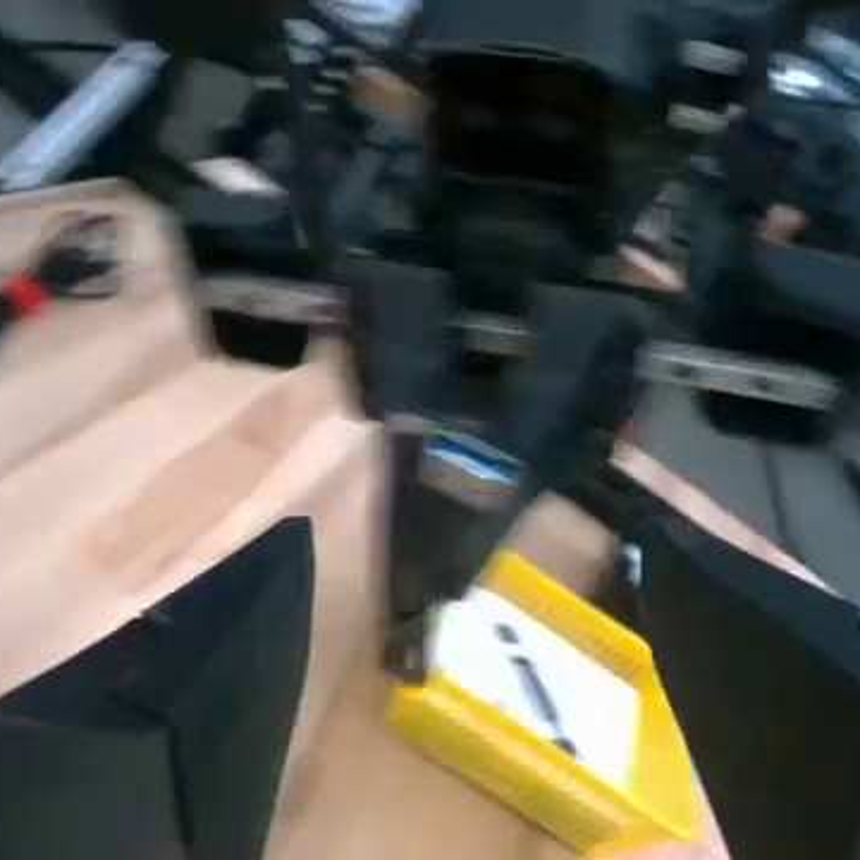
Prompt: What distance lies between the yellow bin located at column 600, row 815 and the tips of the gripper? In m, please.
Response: 0.295

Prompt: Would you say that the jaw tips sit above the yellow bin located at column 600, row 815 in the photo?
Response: yes

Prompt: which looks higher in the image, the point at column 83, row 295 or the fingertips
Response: the point at column 83, row 295

